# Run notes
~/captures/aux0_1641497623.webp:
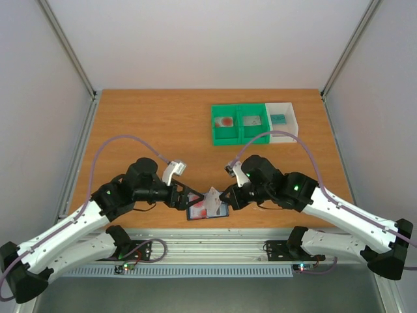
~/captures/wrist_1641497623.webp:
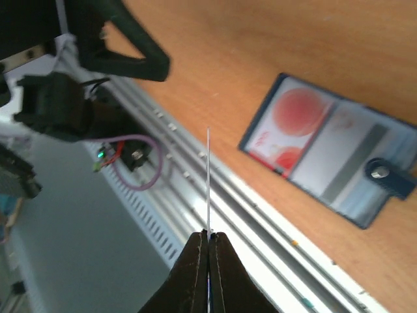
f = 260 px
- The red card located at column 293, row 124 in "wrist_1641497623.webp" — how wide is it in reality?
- Approximately 6.0 centimetres
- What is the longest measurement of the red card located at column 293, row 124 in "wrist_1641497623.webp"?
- Approximately 9.4 centimetres
